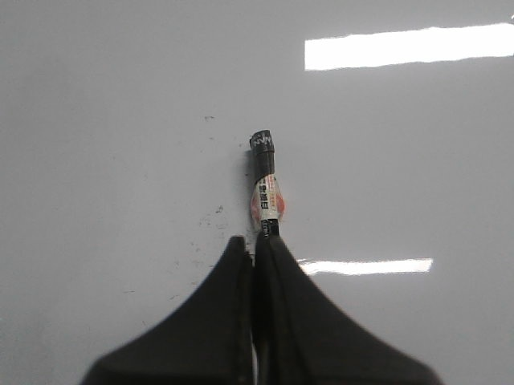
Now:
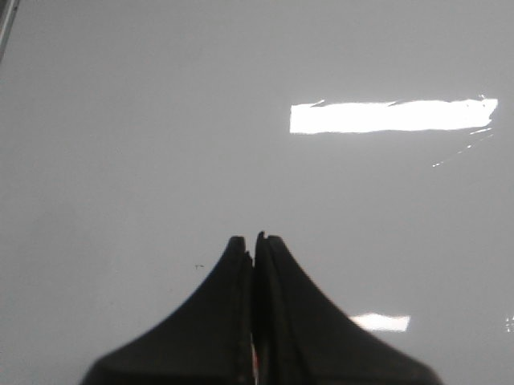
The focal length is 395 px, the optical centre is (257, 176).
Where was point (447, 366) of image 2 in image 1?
[500, 201]
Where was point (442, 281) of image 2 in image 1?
[493, 113]
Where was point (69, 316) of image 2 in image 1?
[68, 165]
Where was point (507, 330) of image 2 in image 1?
out of view
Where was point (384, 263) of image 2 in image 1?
[424, 98]
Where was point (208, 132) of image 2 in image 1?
out of view
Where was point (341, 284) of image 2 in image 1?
[374, 123]
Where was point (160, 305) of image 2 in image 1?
[168, 152]
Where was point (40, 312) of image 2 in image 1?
[36, 162]
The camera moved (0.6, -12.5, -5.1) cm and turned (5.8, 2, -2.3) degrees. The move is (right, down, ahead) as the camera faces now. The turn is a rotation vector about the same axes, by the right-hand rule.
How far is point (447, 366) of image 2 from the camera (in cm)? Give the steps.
Same point in image 1: (500, 201)
Lens distortion: small
Corrected for the turn = (500, 201) rotated by (-5.8, -2, 2.3) degrees = (482, 250)
Shift in y = 250 - 366 = -116 px
Pixels from centre = 250 - 176 = 74 px
Depth = (focal length × move down - pixels from centre × move ahead) / shift = (395 × (-12.5) - 74 × (-5.1)) / (-116) = (-4937.5 - (-377.4)) / (-116) = -4560.1 / (-116) = 39.3 cm
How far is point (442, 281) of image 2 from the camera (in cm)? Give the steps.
Same point in image 1: (493, 113)
Lens distortion: small
Corrected for the turn = (493, 113) rotated by (-5.8, -2, 2.3) degrees = (474, 163)
Shift in y = 163 - 281 = -118 px
Pixels from centre = 163 - 176 = -13 px
Depth = (focal length × move down - pixels from centre × move ahead) / shift = (395 × (-12.5) - (-13) × (-5.1)) / (-118) = (-4937.5 - 66.3) / (-118) = -5003.8 / (-118) = 42.4 cm
